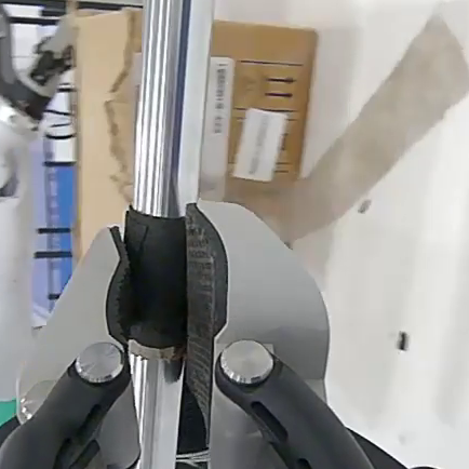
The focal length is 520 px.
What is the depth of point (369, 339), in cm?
31.0
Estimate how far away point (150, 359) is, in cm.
12.5
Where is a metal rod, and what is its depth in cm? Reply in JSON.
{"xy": [161, 143], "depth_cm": 11.6}
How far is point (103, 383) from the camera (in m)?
0.085
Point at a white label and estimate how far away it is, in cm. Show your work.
Pixel: (262, 134)
Edge pixels: (252, 180), (268, 111)
Apparent size = sqrt((268 - 252)**2 + (180 - 111)**2) = 71 px
Physical size ~ 5.4 cm
Distance from the camera = focal length * physical size / apparent size = 520 * 5.4 / 71 = 39.5 cm
